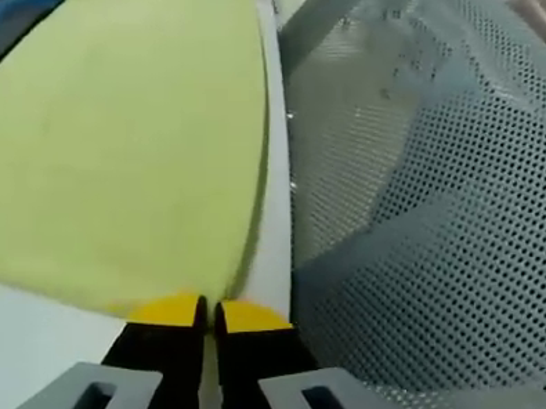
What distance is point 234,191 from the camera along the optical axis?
0.521 ft

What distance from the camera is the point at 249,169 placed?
169mm

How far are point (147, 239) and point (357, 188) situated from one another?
0.372 feet

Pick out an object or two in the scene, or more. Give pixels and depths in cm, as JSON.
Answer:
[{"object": "yellow cloth", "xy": [104, 141], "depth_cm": 15.2}]

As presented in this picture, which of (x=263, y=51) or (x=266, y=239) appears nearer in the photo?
(x=266, y=239)

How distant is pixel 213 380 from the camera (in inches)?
4.41

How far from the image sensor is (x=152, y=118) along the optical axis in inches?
6.68

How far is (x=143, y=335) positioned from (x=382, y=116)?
0.163m

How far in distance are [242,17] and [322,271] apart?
25.6 cm

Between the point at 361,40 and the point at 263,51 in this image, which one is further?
the point at 263,51

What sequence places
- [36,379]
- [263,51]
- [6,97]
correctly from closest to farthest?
1. [36,379]
2. [6,97]
3. [263,51]

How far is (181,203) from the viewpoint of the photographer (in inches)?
5.79

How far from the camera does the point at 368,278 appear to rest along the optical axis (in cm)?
13.2

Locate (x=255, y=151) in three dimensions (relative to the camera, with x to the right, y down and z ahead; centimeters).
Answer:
(-1.1, -3.2, 17.6)

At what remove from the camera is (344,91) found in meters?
0.191

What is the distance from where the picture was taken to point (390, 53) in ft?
0.548

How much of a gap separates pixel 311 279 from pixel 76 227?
12.4 cm

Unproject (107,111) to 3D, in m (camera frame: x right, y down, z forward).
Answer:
(-0.108, -0.060, 0.164)
